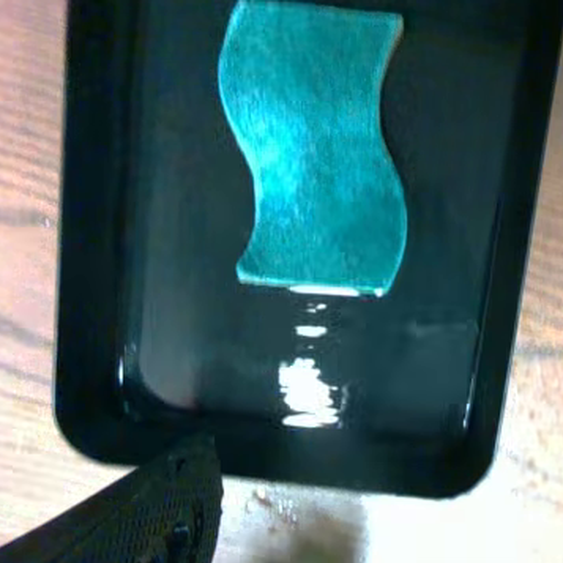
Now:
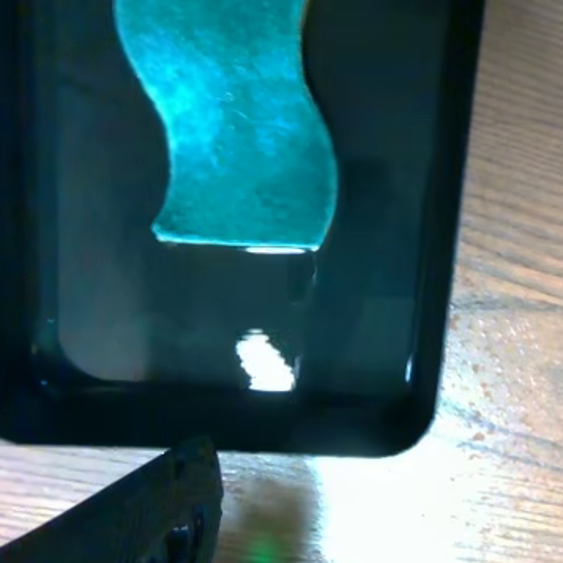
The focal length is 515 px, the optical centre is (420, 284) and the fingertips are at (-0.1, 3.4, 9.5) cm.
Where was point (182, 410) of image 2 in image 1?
[244, 440]
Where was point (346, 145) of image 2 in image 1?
[416, 196]
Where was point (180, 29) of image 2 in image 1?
[273, 88]
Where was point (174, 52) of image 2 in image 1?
[266, 109]
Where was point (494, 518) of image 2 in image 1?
out of view
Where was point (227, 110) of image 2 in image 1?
[310, 161]
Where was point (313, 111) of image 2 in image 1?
[388, 163]
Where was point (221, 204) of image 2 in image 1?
[299, 247]
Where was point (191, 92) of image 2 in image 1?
[279, 145]
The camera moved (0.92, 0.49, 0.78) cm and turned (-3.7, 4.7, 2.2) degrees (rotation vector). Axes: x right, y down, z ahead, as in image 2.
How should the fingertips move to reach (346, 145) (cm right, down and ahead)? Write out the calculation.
Same point in image 1: (416, 196)
Lens distortion: small
With the camera's turn undone = (416, 196) rotated by (3.7, -4.7, -2.2) degrees = (369, 162)
Disparity in x = 369 - 346 = 23 px
Pixels from centre = 369 - 420 = -51 px
Depth = (focal length * move right - pixels from centre * move ahead) / disparity = (515 * 0.92 - (-51) * 0.78) / 23 = (473.8 - (-39.78)) / 23 = 513.58 / 23 = 22.3 cm
Right of the camera = (x - centre x) * depth / focal length = (346 - 420) * 22.3 / 515 = -3.2 cm
Down from the camera = (y - centre y) * depth / focal length = (145 - 284) * 22.3 / 515 = -6.0 cm
From the fingertips = (right, down, depth) - fingertips = (-3.2, -6.0, 22.3) - (-0.1, 3.4, 9.5) = (-3.1, -9.4, 12.8) cm
Between the fingers? no
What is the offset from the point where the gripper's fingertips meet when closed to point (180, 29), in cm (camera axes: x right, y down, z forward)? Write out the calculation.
Same point in image 1: (273, 88)
Lens distortion: small
With the camera's turn undone = (273, 88) rotated by (3.7, -4.7, -2.2) degrees = (213, 50)
Disparity in x = 213 - 180 = 33 px
Pixels from centre = 213 - 420 = -207 px
Depth = (focal length * move right - pixels from centre * move ahead) / disparity = (515 * 0.92 - (-207) * 0.78) / 33 = (473.8 - (-161.46)) / 33 = 635.26 / 33 = 19.3 cm
Right of the camera: about -9.1 cm
Down from the camera: about -9.8 cm
From the fingertips = (right, down, depth) - fingertips = (-9.1, -9.8, 19.3) - (-0.1, 3.4, 9.5) = (-9.0, -13.2, 9.8) cm
Between the fingers? no
